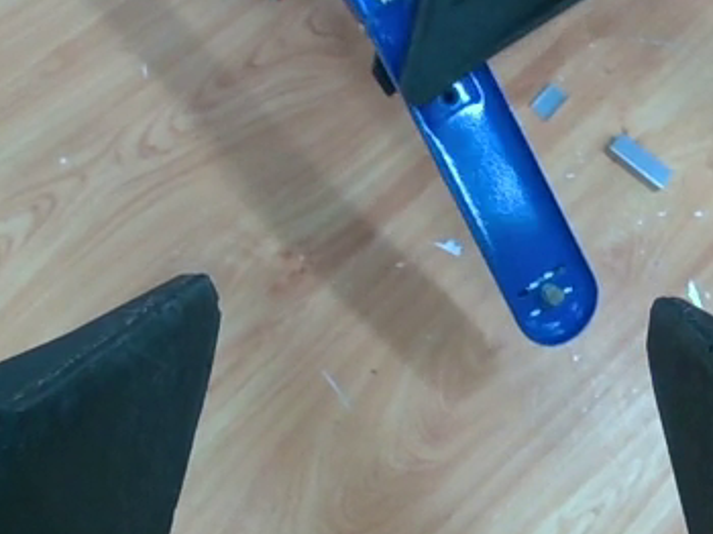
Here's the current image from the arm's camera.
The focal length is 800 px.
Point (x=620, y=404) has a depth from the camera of 0.405 meters.
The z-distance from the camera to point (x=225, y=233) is 0.419 meters.
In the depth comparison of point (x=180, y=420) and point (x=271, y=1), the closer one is point (x=180, y=420).
